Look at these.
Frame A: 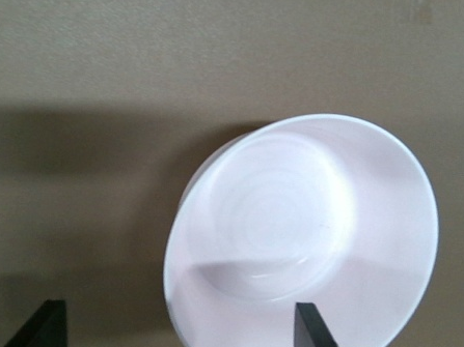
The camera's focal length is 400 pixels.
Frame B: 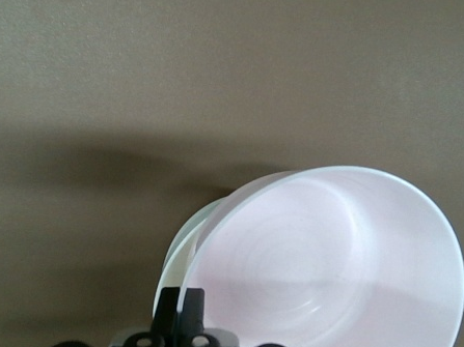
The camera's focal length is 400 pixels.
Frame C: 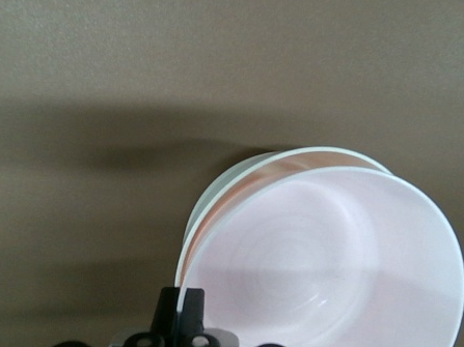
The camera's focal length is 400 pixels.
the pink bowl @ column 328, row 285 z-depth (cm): 21.2
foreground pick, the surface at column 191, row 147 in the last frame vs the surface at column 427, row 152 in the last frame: surface at column 191, row 147 in the last frame
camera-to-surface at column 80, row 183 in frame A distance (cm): 17.6
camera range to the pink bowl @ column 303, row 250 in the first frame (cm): 21.6
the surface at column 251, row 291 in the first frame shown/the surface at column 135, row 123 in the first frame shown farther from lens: surface at column 251, row 291 in the first frame shown
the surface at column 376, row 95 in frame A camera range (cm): 20.8
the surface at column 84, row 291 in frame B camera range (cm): 22.6
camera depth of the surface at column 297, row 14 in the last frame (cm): 20.0
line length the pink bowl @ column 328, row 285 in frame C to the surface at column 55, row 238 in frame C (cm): 14.0
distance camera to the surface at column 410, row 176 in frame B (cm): 27.7
